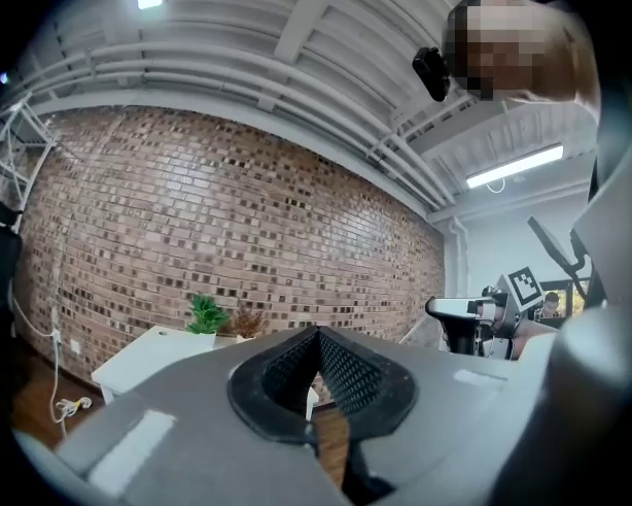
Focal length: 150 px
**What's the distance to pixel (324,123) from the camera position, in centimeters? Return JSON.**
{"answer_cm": 111.5}

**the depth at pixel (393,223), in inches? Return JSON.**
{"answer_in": 69.1}

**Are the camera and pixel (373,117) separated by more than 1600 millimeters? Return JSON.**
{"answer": false}

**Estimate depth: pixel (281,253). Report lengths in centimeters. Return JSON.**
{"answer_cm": 107.9}

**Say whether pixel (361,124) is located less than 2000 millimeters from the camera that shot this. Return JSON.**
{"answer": true}

